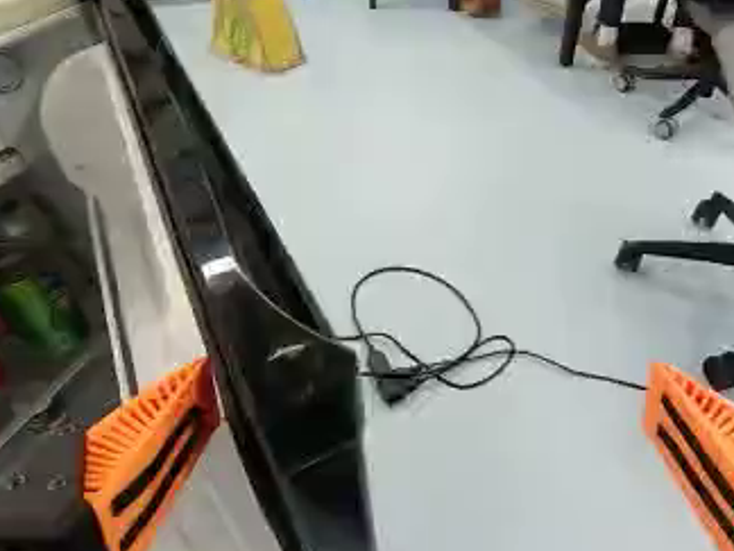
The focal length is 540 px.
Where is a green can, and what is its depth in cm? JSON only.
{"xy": [30, 293], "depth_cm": 58.6}
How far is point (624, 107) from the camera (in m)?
2.081
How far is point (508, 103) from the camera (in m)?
2.076
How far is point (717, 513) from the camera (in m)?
0.138
